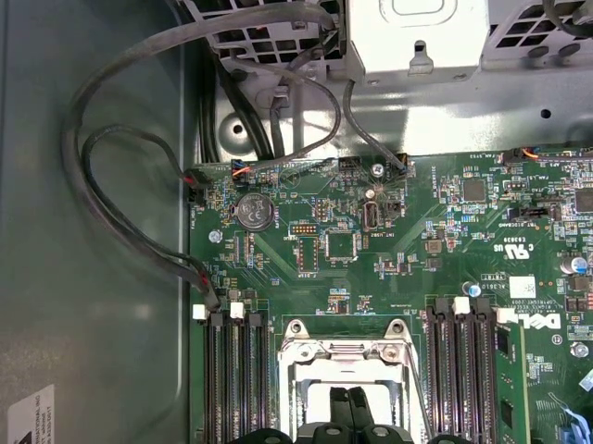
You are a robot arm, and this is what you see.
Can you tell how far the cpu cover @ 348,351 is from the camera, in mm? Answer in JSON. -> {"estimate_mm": 196}
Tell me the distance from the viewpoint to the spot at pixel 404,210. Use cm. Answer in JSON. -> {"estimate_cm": 20.5}
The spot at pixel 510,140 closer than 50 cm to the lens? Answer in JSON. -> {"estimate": true}
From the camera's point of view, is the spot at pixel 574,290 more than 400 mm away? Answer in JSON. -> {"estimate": false}
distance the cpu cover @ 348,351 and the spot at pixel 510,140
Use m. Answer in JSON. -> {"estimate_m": 0.154}
